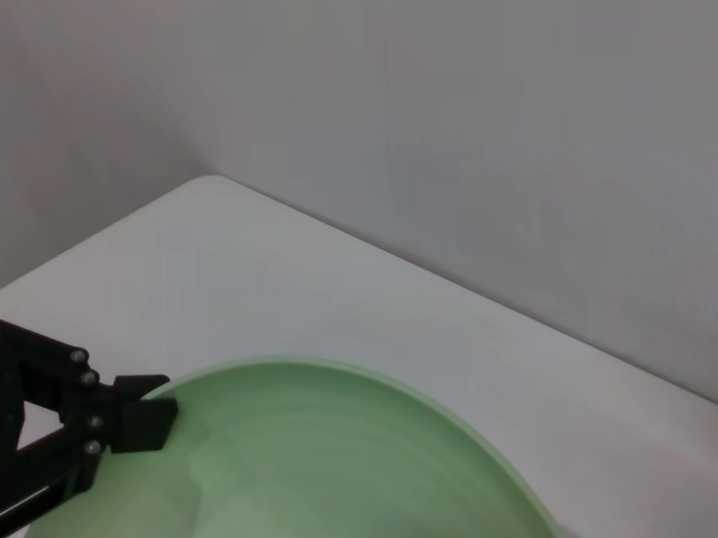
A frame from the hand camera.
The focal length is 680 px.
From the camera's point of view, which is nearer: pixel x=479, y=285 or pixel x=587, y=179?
pixel x=587, y=179

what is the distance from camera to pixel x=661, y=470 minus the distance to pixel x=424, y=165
about -3.0 in

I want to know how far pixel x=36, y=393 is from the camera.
about 9.6 in

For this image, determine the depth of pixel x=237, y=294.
about 23.2 in

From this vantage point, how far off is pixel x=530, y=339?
about 19.9 in

